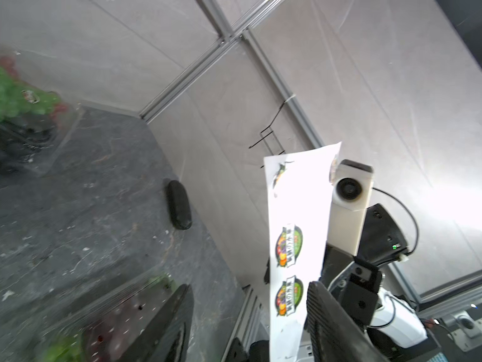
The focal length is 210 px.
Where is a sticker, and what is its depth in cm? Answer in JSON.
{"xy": [289, 244], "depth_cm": 10.7}
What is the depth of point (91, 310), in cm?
29.1
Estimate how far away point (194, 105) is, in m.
0.795
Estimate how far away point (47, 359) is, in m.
0.248
